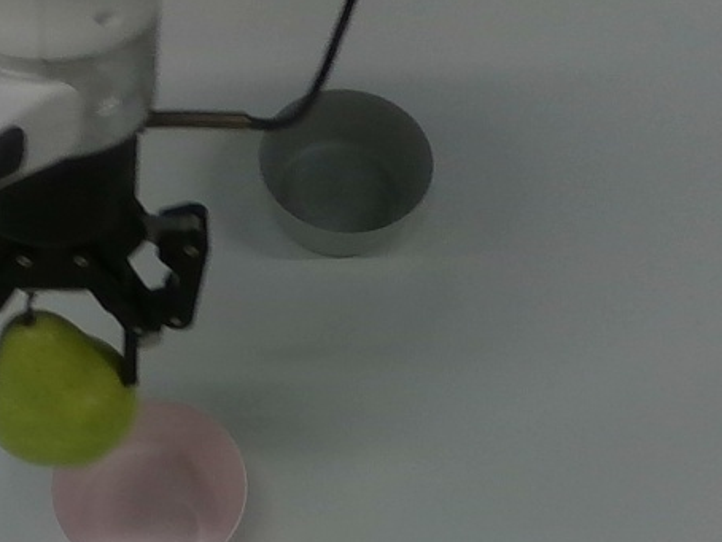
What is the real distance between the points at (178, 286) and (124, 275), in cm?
2.9
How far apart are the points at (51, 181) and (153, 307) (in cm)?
12.1
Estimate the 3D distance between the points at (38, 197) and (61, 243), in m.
0.03
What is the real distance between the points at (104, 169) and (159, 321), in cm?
12.0
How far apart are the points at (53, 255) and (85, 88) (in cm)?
12.1
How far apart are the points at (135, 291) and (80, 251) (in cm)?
6.0
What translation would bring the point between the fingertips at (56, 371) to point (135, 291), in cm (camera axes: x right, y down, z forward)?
4.2, -3.7, -3.3
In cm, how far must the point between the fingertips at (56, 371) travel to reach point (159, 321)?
6.8
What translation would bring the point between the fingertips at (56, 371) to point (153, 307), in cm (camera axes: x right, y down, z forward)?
5.1, -2.9, -3.9
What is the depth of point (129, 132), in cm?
58.0
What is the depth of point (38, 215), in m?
0.58
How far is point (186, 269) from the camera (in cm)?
64.5
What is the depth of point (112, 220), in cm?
59.9
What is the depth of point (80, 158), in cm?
56.9
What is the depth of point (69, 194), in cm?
57.5
